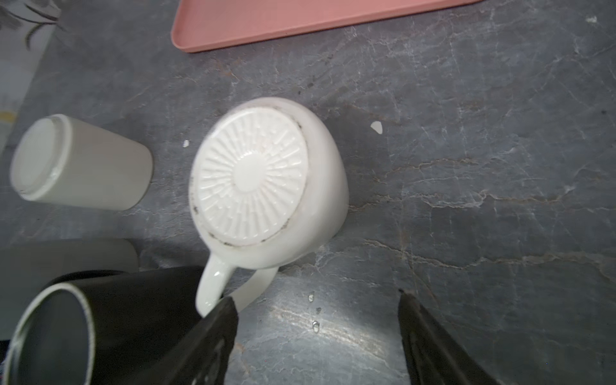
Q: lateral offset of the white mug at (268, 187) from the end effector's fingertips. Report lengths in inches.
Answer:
0.9 in left
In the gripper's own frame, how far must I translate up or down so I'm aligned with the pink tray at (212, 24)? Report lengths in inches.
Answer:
5.3 in up
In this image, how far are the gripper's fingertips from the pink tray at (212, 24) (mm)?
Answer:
340 mm
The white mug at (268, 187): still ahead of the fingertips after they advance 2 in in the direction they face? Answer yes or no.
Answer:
No
